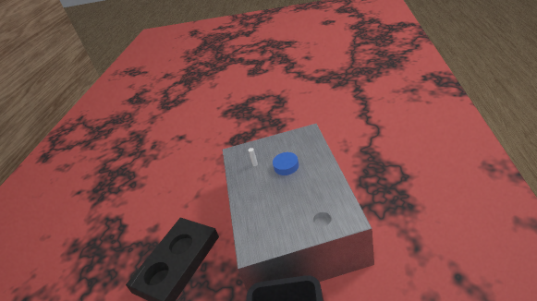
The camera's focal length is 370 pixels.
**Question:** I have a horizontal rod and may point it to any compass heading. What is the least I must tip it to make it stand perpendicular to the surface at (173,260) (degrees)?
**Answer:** 89 deg

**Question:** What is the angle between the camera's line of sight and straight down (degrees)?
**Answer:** 51 deg

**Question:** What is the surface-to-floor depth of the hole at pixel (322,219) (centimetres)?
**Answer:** 0.5 centimeters

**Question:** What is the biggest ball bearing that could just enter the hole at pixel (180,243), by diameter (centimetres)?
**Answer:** 1.9 centimeters

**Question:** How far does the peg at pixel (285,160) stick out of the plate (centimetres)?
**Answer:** 0.7 centimeters

